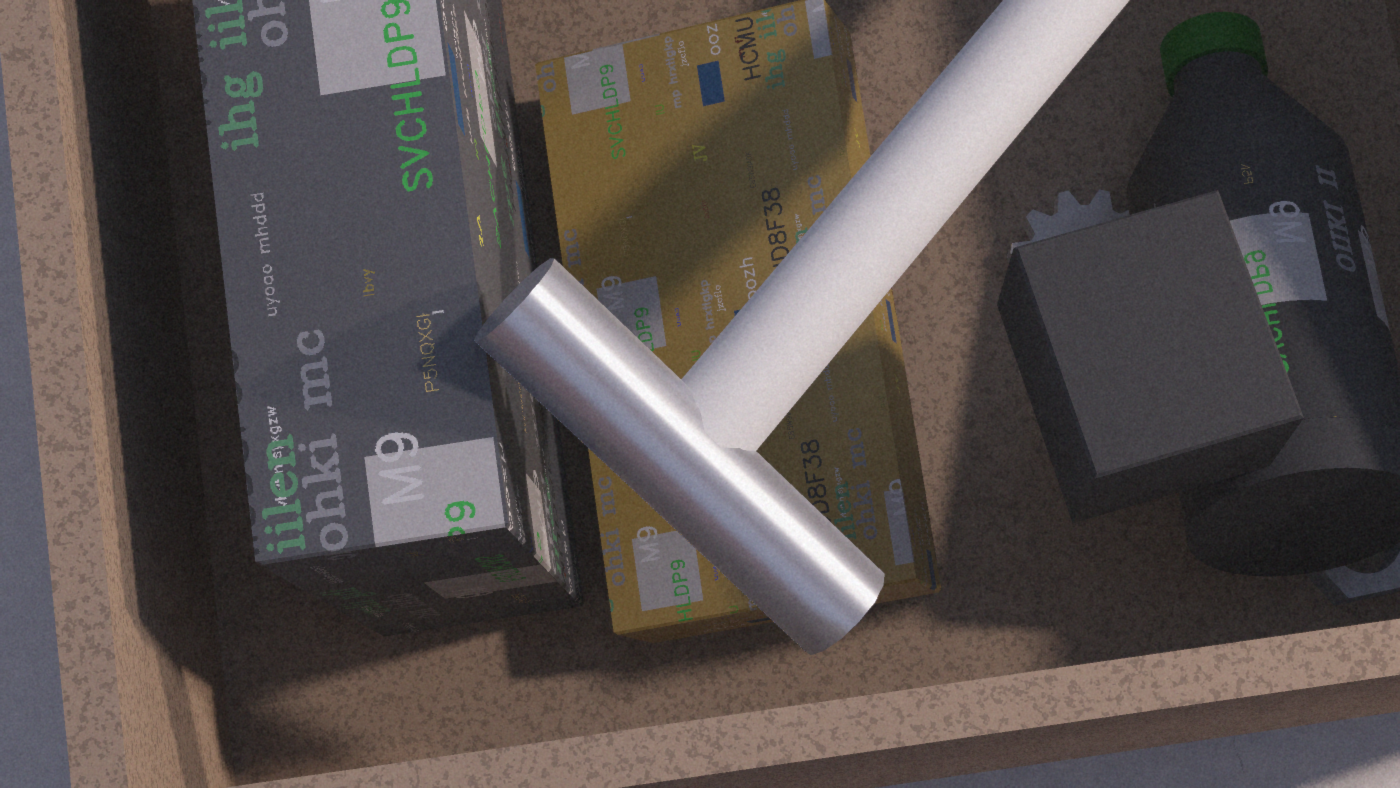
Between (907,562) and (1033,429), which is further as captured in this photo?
(1033,429)

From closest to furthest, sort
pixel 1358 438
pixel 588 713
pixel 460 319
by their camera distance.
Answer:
1. pixel 460 319
2. pixel 1358 438
3. pixel 588 713

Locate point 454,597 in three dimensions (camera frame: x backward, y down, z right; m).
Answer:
(-0.725, 0.055, -0.066)

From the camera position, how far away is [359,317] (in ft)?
2.085

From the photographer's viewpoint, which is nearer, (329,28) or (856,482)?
(329,28)

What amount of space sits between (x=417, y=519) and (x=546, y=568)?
79 mm

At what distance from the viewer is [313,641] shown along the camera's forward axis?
78.3 cm

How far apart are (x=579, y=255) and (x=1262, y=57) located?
20.9 cm

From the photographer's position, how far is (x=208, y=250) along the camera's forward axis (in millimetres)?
807

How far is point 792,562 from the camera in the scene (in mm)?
631

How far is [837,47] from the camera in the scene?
0.771 meters

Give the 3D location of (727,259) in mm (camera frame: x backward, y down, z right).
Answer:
(-758, -38, 8)

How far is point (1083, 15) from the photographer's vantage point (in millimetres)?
670

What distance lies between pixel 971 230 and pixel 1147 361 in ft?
0.510

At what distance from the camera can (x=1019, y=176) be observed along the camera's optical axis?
0.815 metres

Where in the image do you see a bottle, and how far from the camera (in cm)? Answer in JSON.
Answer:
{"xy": [1303, 301], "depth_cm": 72.3}

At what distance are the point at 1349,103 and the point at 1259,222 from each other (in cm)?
10.6

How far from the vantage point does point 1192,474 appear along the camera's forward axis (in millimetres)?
685
